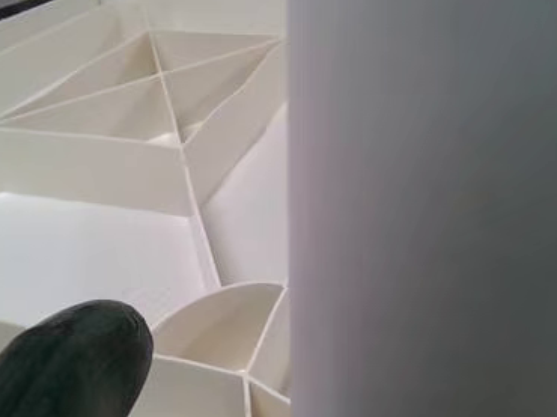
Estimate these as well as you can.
[request] Find the distance between the surface at column 113, row 410 and the surface at column 253, row 387. Give it in m.
[reply] 0.051 metres
[request] How do the surface at column 104, row 384 and the surface at column 253, row 387 compare, which is closer to the camera?
[reply] The surface at column 104, row 384
[request] What distance is there between the surface at column 9, row 363 and the surface at column 104, row 384? Give it in m.
[reply] 0.011 metres
[request] What's the camera depth reading for the surface at column 9, row 363? Give it in m.
[reply] 0.069 metres
[request] What's the z-distance of the surface at column 113, row 410 from the camera? Give it in m.
[reply] 0.074 metres
